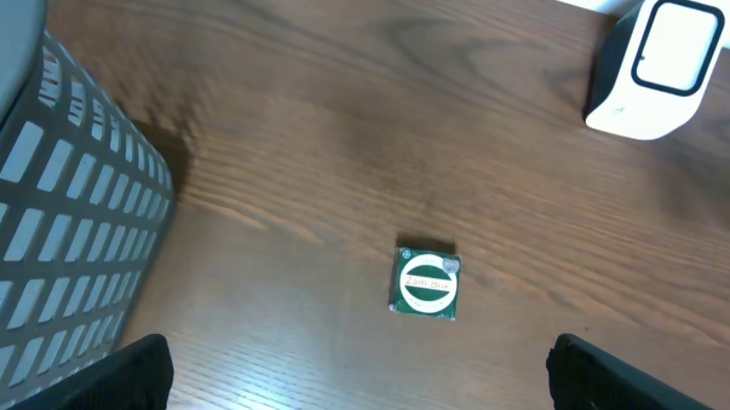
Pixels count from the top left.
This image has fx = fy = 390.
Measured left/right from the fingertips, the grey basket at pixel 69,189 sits 15.1 cm left.
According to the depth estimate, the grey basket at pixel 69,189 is 20.6 cm from the camera.
